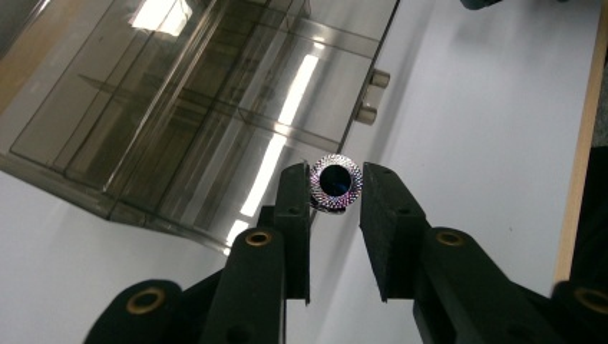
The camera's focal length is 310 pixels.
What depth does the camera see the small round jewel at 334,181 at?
3.9 inches
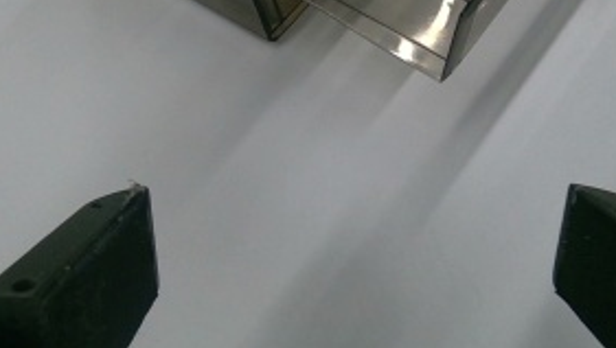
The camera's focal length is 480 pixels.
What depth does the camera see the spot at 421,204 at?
6.2 inches
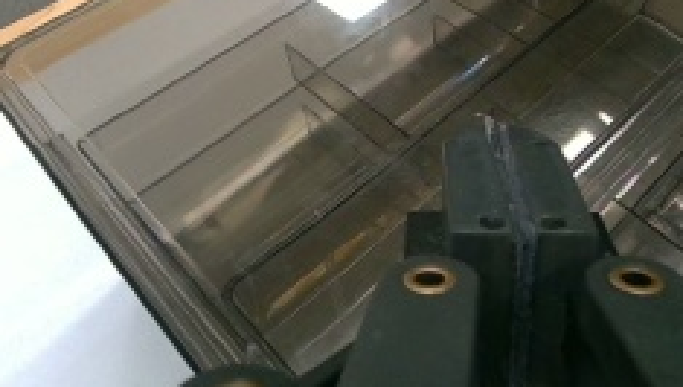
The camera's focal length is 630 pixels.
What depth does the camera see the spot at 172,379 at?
8.6 inches
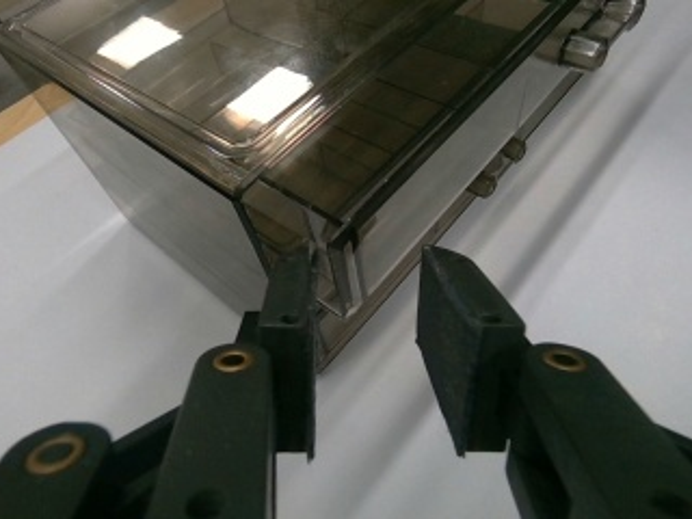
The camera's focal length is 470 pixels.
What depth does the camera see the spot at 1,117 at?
13.2 inches
